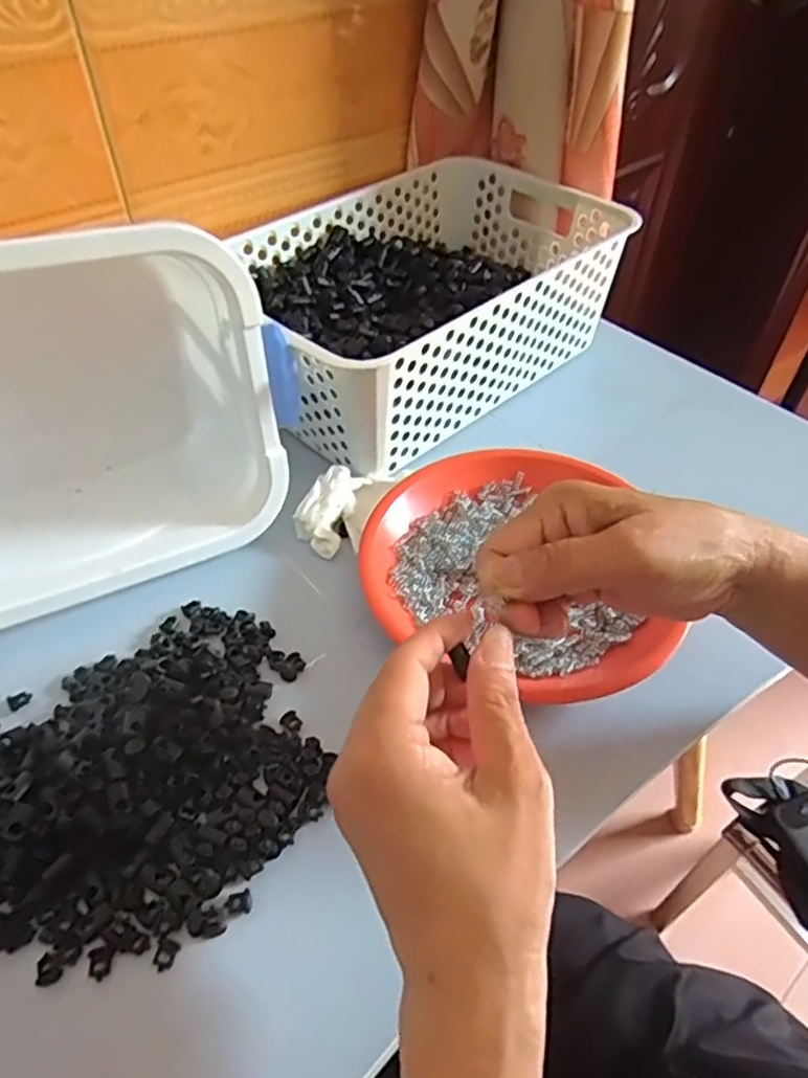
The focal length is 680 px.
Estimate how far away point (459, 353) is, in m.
0.496
